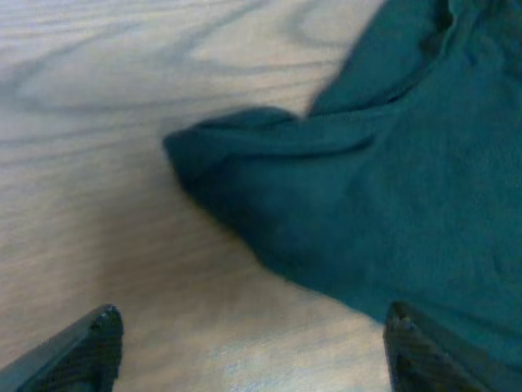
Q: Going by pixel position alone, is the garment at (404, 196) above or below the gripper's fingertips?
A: Above
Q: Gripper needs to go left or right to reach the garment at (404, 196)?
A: Right
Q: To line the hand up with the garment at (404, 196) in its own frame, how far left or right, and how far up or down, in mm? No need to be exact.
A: Right: 98 mm and down: 23 mm
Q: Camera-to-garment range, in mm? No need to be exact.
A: Roughly 217 mm
